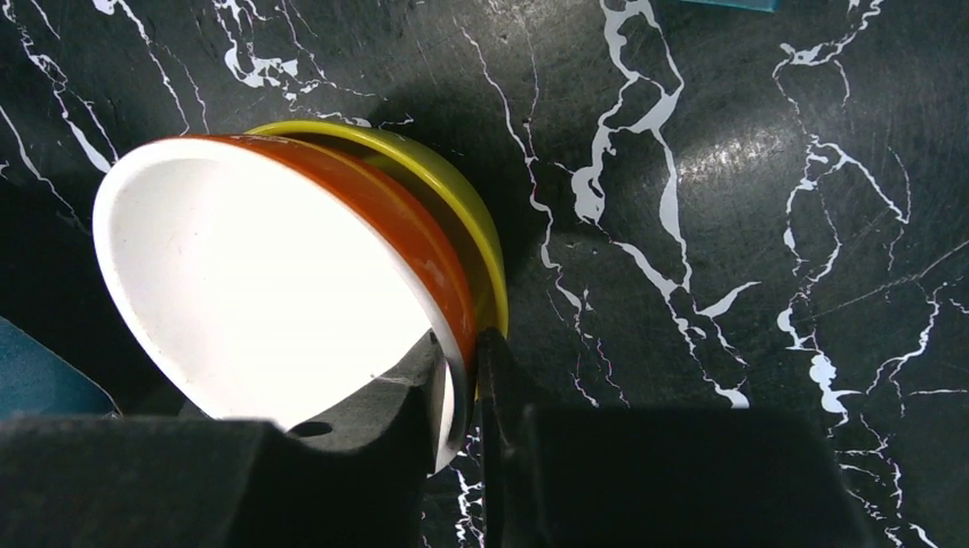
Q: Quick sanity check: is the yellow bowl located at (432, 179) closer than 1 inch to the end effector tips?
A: No
